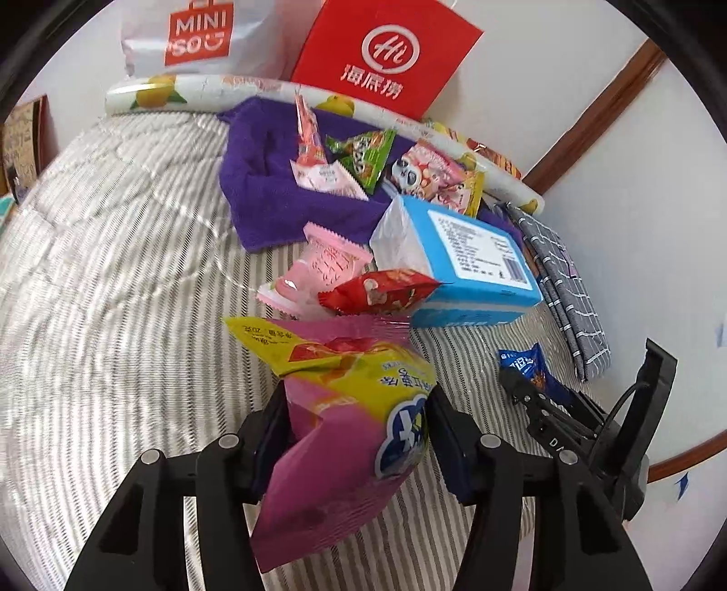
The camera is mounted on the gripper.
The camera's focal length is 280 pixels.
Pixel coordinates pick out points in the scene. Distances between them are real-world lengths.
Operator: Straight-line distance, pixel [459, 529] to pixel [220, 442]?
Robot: 6.8 in
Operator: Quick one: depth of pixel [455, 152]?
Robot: 15.3 in
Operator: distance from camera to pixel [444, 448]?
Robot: 3.3 in
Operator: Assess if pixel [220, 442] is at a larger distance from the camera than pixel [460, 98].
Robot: No
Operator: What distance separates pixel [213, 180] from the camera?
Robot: 8.1 in
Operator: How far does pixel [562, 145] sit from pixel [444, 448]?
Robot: 33.9 in
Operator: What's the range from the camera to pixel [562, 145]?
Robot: 20.2 in
